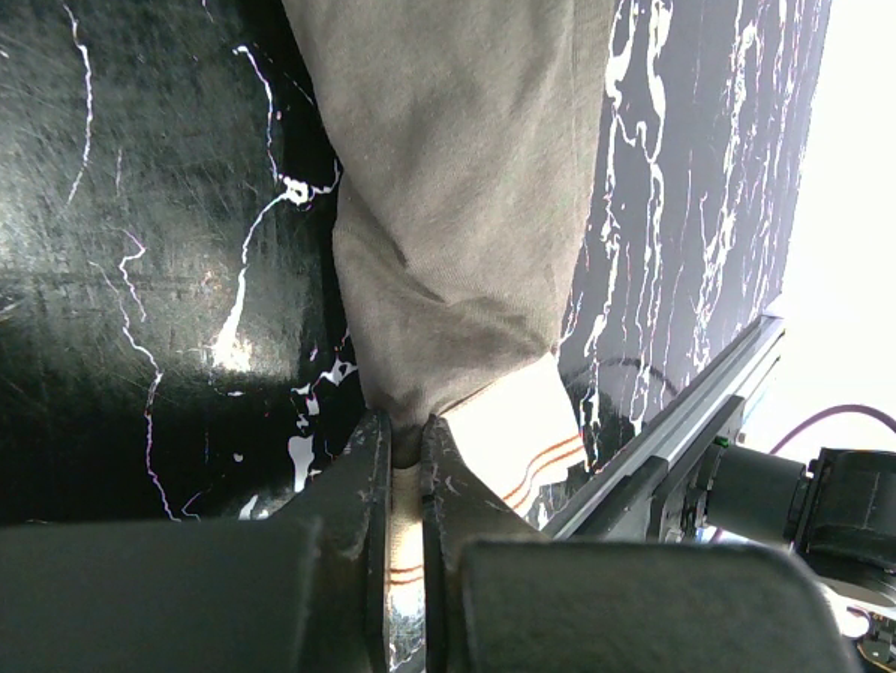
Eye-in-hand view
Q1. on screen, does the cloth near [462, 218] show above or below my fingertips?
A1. above

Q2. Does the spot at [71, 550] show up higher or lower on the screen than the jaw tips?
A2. lower

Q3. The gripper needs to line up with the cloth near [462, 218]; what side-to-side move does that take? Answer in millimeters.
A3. 11 to the right

